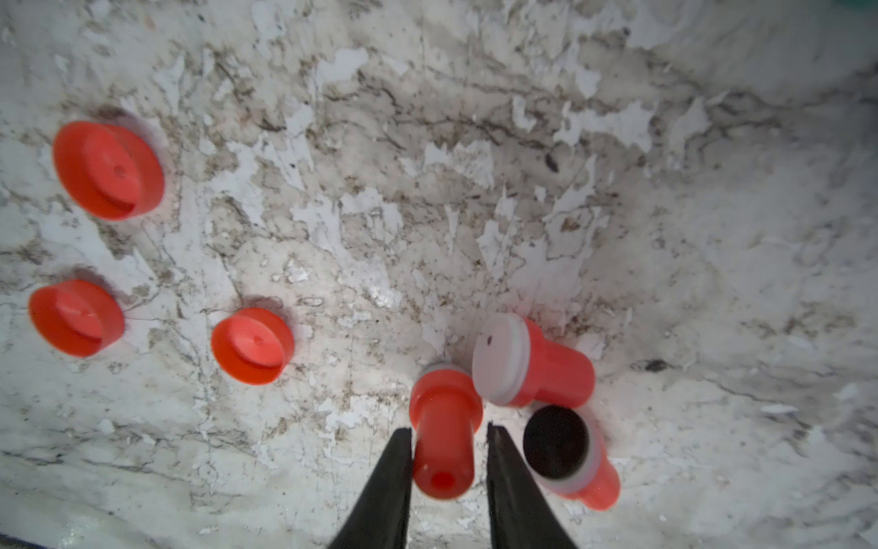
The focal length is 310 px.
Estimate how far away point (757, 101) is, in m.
0.08
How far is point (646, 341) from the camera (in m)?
0.11
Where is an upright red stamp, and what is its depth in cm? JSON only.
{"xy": [441, 457], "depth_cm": 7.9}
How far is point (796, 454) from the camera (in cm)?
12.0
